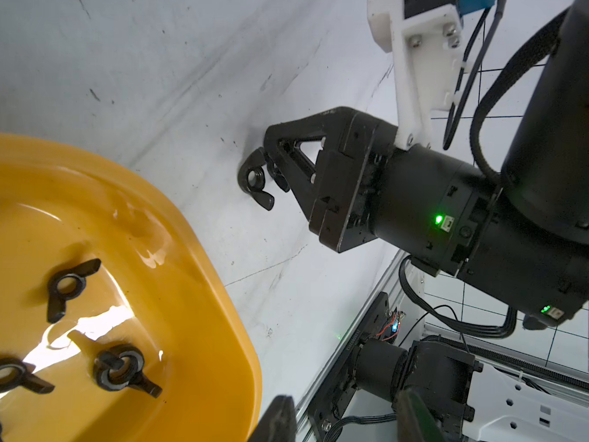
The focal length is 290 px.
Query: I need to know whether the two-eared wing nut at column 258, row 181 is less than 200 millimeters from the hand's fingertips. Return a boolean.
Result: True
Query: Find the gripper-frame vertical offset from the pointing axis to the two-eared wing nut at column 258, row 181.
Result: Up: 26 millimeters
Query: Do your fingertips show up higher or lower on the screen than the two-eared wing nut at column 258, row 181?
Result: Lower
